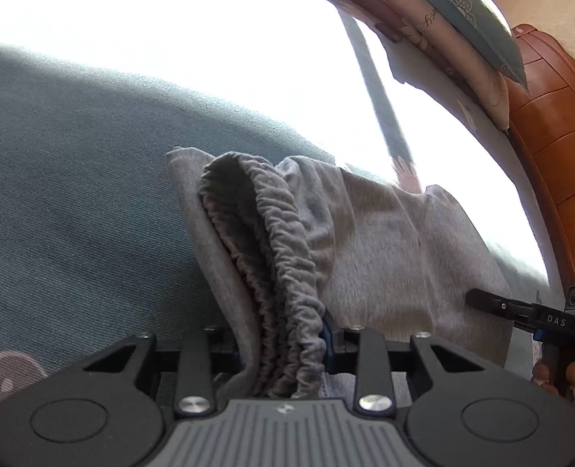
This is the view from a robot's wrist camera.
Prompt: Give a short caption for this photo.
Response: Gripper over grey clothing on a bed

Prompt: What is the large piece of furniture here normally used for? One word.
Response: Sleeping

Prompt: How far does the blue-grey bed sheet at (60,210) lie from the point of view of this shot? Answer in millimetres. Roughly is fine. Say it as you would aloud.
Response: one hundred thirty-five millimetres

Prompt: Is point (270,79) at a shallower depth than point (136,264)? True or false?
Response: false

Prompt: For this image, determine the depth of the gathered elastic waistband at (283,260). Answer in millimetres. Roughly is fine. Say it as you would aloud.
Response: one hundred thirteen millimetres

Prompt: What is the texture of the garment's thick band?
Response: Gathered and ribbed

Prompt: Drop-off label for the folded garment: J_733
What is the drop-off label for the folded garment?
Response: The drop-off label for the folded garment is J_733.

